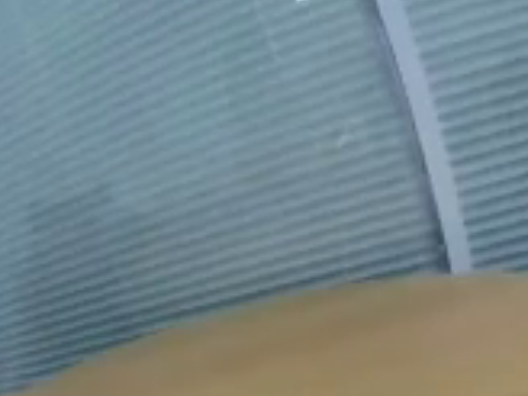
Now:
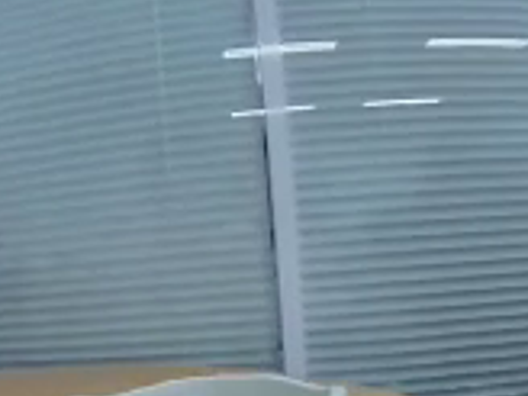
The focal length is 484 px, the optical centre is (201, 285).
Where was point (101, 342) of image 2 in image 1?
[246, 267]
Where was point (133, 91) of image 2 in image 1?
[214, 3]
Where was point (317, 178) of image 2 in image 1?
[434, 49]
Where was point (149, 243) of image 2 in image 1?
[272, 156]
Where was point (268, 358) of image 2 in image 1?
[430, 257]
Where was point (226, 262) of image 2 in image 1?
[357, 158]
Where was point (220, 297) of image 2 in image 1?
[358, 196]
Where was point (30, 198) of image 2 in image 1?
[138, 141]
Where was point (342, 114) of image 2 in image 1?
out of view
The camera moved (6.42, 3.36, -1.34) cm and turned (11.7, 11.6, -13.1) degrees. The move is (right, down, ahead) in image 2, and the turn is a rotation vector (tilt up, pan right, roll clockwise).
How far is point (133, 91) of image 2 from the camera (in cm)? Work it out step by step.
Same point in image 1: (214, 3)
Lens distortion: too large to triangulate
Depth: about 71.7 cm
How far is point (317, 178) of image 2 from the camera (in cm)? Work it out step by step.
Same point in image 1: (434, 49)
Lens distortion: too large to triangulate
Depth: about 68.7 cm
